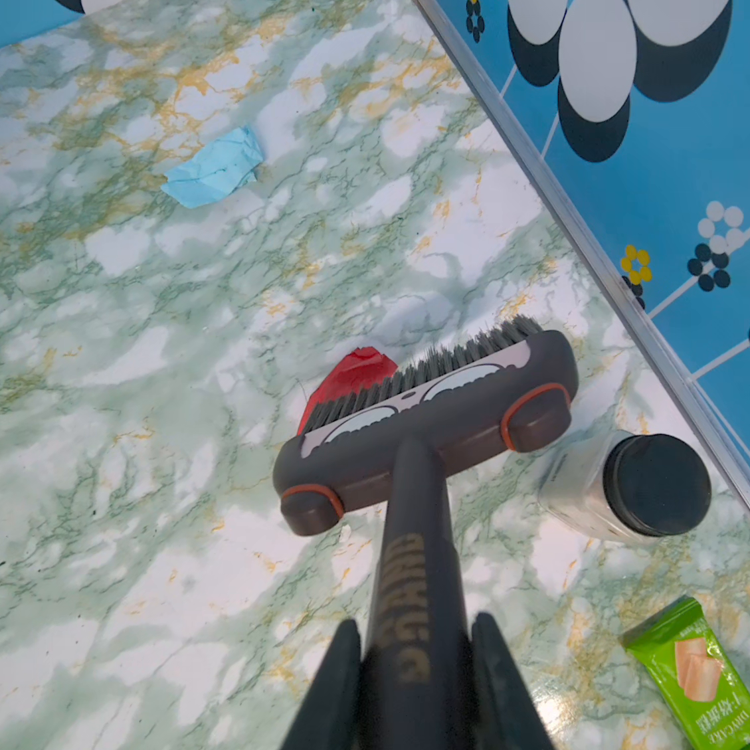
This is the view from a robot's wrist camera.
grip width for the light blue paper scrap (mm) = 39
deeper object, the light blue paper scrap vs the grey brush = light blue paper scrap
physical length of the light blue paper scrap (mm) = 76
the black lid distance from lens (mm) = 196
